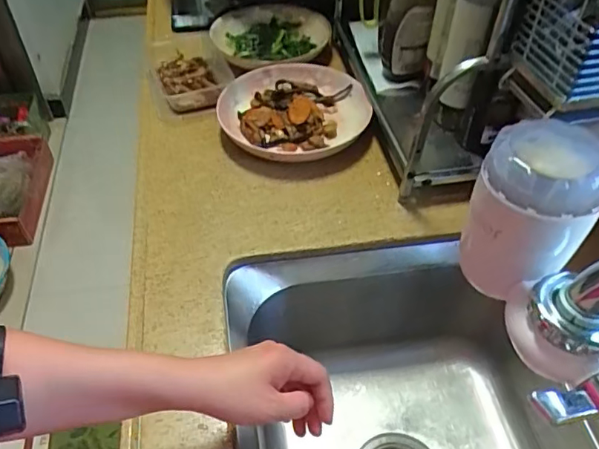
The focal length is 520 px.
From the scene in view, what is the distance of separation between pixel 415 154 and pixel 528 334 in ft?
1.097

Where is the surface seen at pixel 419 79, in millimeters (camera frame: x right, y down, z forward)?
(168, -204, 758)

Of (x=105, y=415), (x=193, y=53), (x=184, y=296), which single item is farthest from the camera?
(x=193, y=53)

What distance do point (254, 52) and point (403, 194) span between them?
0.383 meters

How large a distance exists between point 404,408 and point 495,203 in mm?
469

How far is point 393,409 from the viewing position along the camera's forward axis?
0.683 m

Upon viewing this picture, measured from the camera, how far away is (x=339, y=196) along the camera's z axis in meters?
0.649

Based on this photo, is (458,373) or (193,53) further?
(193,53)

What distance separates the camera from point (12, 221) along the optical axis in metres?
1.429

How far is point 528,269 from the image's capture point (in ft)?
1.016

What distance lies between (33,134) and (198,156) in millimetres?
1196

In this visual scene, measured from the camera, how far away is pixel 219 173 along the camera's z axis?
26.79 inches

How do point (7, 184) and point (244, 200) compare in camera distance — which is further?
point (7, 184)

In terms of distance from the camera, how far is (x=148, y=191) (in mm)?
657

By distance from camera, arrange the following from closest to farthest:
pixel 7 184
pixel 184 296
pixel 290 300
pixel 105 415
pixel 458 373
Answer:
pixel 105 415 → pixel 184 296 → pixel 290 300 → pixel 458 373 → pixel 7 184

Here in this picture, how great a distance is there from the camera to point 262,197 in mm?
656

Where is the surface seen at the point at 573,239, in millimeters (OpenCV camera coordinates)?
(149, 8, 299)

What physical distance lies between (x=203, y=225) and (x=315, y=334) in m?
0.198

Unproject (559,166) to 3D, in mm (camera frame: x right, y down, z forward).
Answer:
(135, -30, 286)

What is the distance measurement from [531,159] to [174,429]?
358 millimetres

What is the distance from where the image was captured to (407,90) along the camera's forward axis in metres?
0.768

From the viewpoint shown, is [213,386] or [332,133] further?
[332,133]

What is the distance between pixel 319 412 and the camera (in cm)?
40.8
